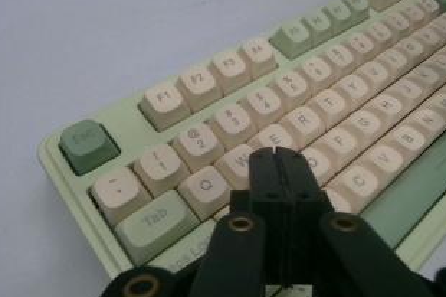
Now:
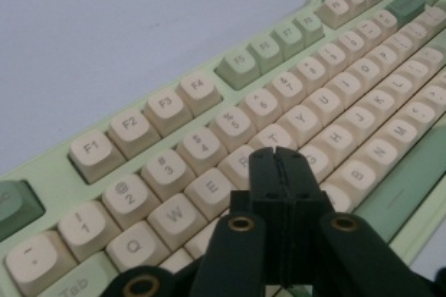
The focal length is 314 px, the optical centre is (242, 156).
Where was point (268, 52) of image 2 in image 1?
[320, 26]
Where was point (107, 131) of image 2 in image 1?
[176, 85]
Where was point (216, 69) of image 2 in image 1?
[270, 40]
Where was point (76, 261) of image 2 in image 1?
[152, 196]
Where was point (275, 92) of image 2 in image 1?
[327, 63]
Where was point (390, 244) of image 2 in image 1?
[437, 202]
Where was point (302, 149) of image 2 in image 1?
[354, 114]
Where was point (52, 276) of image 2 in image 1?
[133, 205]
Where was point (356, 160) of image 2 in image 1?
[404, 126]
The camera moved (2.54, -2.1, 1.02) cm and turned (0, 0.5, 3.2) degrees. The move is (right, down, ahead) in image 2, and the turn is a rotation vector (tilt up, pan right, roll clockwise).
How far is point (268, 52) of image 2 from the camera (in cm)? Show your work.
Match in image 1: (320, 26)
Lens distortion: small
Corrected for the turn = (320, 26) rotated by (0, -0.5, -3.2) degrees = (310, 22)
Shift in x = 310 - 268 = 42 px
Pixels from centre = 310 - 242 = 68 px
Depth = (focal length × move right - pixels from centre × move ahead) / shift = (314 × 2.54 - 68 × 1.02) / 42 = (797.56 - 69.36) / 42 = 728.2 / 42 = 17.3 cm
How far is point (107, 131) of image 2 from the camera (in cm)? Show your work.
Match in image 1: (176, 85)
Lens distortion: small
Corrected for the turn = (176, 85) rotated by (0, -0.5, -3.2) degrees = (169, 89)
Shift in x = 169 - 107 = 62 px
Pixels from centre = 169 - 242 = -73 px
Depth = (focal length × move right - pixels from centre × move ahead) / shift = (314 × 2.54 - (-73) × 1.02) / 62 = (797.56 - (-74.46)) / 62 = 872.02 / 62 = 14.1 cm
